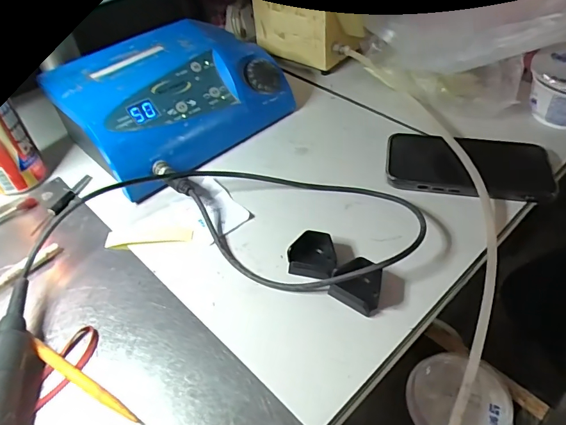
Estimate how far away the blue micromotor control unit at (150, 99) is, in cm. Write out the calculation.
Edge pixels: (72, 138), (274, 60)
True size ≈ 23.7 cm
Size in the image = √((274 - 72)² + (138 - 60)²) = 217 px
Focal length ≈ 430 px
Distance from the camera = focal length · true size / size in the image = 430 · 23.7 / 217 = 47.0 cm
